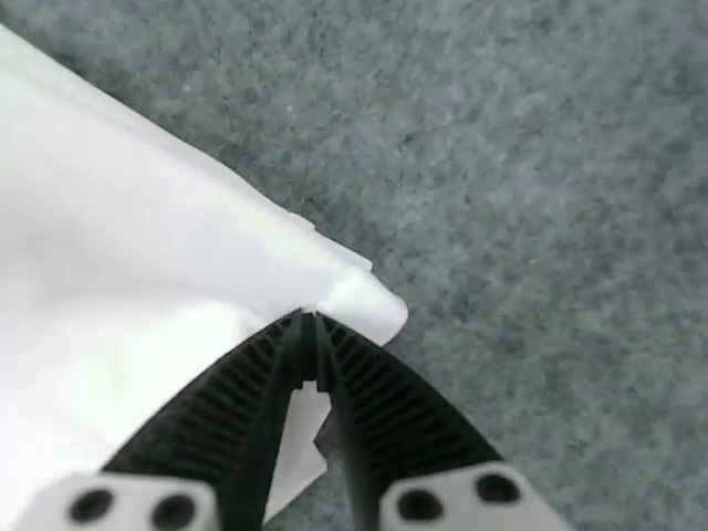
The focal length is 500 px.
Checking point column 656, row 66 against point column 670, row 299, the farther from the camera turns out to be point column 670, row 299.
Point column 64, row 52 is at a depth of 12.0 cm.
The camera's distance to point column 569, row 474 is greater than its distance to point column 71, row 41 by 5.0 cm.
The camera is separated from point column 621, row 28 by 12.8 cm.
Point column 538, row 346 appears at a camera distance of 15.4 cm.
